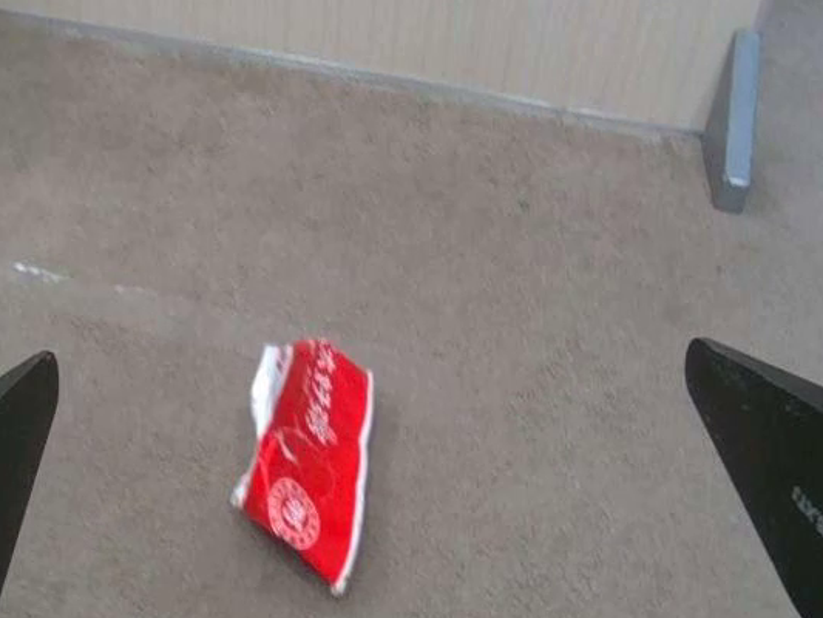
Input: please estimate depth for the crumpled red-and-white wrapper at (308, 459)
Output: 53.9 centimetres
